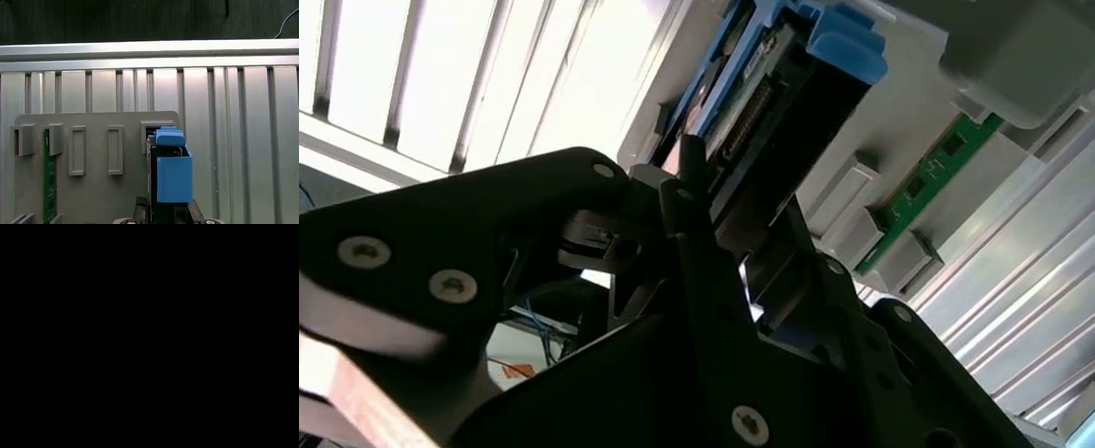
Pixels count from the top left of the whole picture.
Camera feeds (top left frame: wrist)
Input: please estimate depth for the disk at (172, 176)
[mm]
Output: ~128 mm
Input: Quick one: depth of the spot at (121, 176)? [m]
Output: ~0.276 m
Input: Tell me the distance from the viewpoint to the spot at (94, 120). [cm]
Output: ~28.0 cm
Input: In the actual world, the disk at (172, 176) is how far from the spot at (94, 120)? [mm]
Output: ~174 mm
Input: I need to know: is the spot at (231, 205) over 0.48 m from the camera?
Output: Nope
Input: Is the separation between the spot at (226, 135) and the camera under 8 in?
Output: Nope
